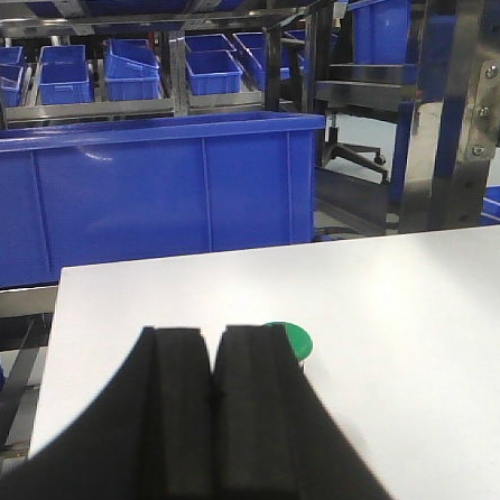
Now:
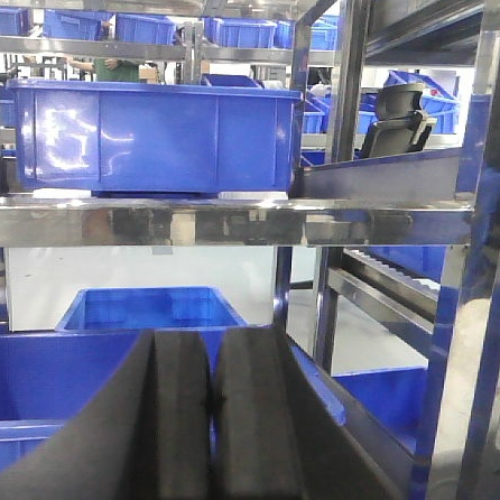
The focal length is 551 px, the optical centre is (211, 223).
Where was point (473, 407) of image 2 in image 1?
[444, 118]
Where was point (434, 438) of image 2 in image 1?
[408, 141]
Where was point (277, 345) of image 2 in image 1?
on the gripper
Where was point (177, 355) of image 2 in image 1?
on the gripper
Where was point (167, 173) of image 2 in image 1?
out of view
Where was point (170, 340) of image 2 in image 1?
on the gripper
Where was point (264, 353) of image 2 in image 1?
on the gripper
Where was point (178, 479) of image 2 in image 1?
on the gripper
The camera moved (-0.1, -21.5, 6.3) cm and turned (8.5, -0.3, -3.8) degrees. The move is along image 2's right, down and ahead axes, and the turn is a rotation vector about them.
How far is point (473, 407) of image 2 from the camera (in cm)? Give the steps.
Same point in image 1: (444, 118)
Lens distortion: small
Without the rotation = (444, 118) rotated by (-8.5, 0.3, 3.8) degrees = (448, 216)
Parallax in y = 216 - 407 = -191 px
Pixels from centre = 216 - 223 = -7 px
Depth = (focal length * move down - pixels from centre * move ahead) / parallax = (551 * (-21.5) - (-7) * 6.3) / (-191) = (-11846.5 - (-44.1)) / (-191) = -11802.4 / (-191) = 61.8 cm
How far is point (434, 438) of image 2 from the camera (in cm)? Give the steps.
Same point in image 1: (408, 141)
Lens distortion: small
Without the rotation = (408, 141) rotated by (-8.5, 0.3, 3.8) degrees = (412, 236)
Parallax in y = 236 - 438 = -202 px
Pixels from centre = 236 - 223 = 13 px
Depth = (focal length * move down - pixels from centre * move ahead) / parallax = (551 * (-21.5) - 13 * 6.3) / (-202) = (-11846.5 - 81.9) / (-202) = -11928.4 / (-202) = 59.1 cm
